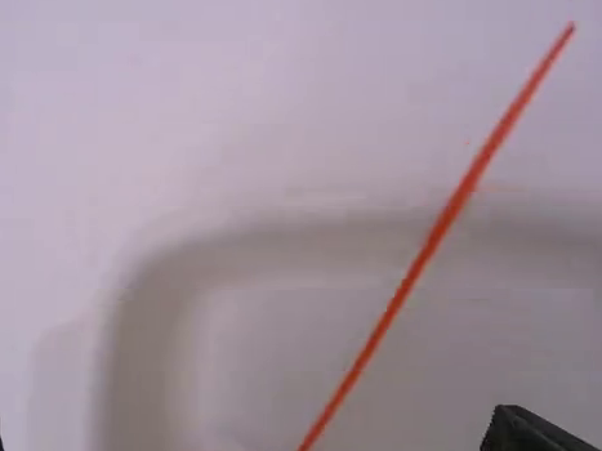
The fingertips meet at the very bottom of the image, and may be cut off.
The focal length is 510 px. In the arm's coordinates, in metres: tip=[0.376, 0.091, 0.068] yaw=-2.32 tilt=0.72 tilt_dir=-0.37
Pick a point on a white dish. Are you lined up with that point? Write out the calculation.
White dish: pixel (128, 324)
Going straight down, the gripper lands at: (331, 399)
Offset right in the image ≈ -0.066 m
Offset up in the image ≈ 0.027 m
Image right, in the arm's axes = (cos(yaw), sin(yaw)) = (cos(-2.32), sin(-2.32)) = (-0.681, -0.732)
Image up, in the arm's axes = (-sin(yaw), cos(yaw)) = (0.732, -0.681)
Move = offset right * image right + offset up * image up = -0.066 * (-0.681, -0.732) + 0.027 * (0.732, -0.681) = (0.065, 0.030) m
Goal = tip + move = (0.376, 0.091) + (0.065, 0.030) = (0.441, 0.121) m
Length of the move = sqrt(0.065^2 + 0.030^2) = 0.072 m
Lined up (within 0.02 m)? 0.072 >= 0.02, so no
